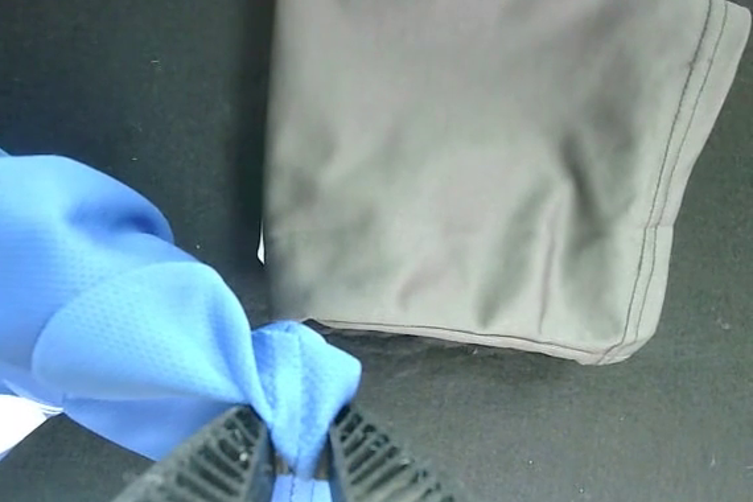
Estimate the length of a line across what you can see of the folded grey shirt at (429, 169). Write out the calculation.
Real span: about 18.8 cm
Endpoints: (267, 161), (686, 182)
Span in pixels = sqrt((686 - 267)^2 + (182 - 161)^2) = 420 px
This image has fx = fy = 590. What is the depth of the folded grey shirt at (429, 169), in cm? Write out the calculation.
Distance from the camera = focal length * real span / span in pixels = 590 * 18.8 / 420 = 26.4 cm
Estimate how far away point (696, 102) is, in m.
0.26
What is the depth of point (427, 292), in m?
0.25
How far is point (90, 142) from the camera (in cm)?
26.1
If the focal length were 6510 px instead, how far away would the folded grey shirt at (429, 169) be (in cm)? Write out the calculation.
Distance from the camera = focal length * real span / span in pixels = 6510 * 18.8 / 420 = 291.4 cm
